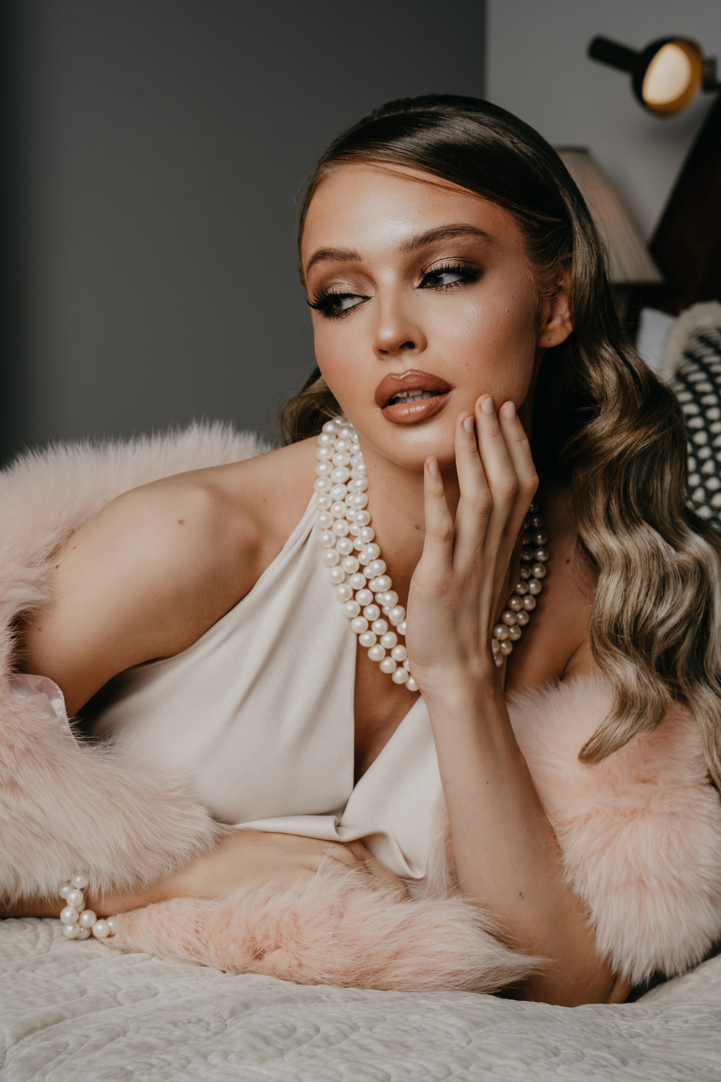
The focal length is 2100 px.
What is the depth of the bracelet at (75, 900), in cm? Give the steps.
Edges: (83, 874), (83, 939)
True size ≈ 3.8 cm
Size in pixels = 939 - 874 = 65 px
Depth = focal length * true size / size in pixels = 2100 * 3.8 / 65 = 122.8 cm
